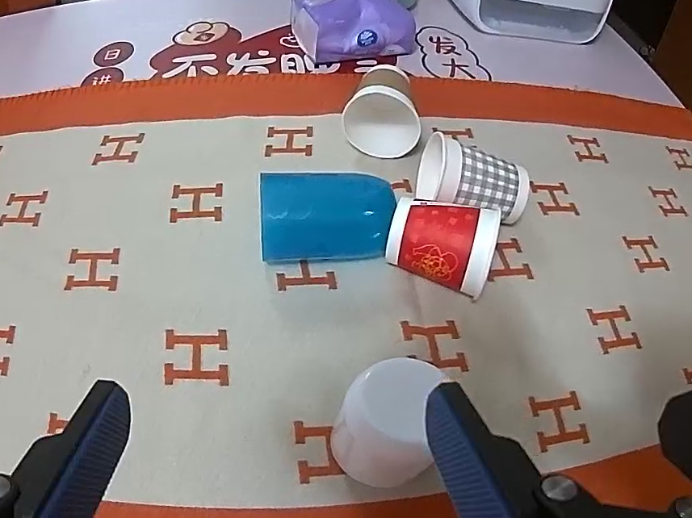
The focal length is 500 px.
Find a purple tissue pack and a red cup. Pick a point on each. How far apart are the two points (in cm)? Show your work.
Purple tissue pack: at (352, 22), depth: about 54.9 cm
Red cup: at (441, 245), depth: about 34.4 cm
Gap across the image: about 27.4 cm
Depth gap = 54.9 - 34.4 = 20.5 cm
Total distance = sqrt(gap across the image^2 + depth gap^2) = sqrt(27.4^2 + 20.5^2) = 34.2 cm
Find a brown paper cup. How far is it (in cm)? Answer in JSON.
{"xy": [379, 112], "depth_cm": 44.3}
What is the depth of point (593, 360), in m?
0.341
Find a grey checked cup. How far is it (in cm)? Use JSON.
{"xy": [471, 177], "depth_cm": 37.8}
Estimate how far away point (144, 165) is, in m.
0.468
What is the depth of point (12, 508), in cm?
7.1
